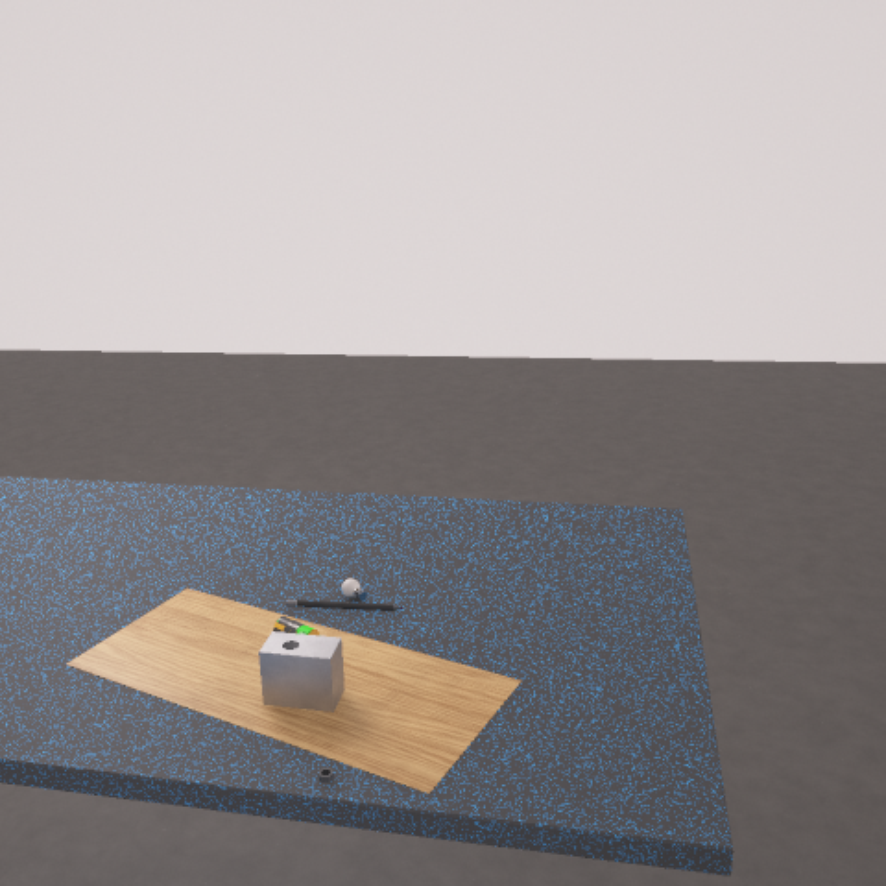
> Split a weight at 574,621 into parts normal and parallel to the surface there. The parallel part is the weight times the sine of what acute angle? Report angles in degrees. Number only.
0
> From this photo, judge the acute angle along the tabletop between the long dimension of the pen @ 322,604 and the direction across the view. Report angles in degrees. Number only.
6
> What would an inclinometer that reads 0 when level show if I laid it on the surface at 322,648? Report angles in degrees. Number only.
1
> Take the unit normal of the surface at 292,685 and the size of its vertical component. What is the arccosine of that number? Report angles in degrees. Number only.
90
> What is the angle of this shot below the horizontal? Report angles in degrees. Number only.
19
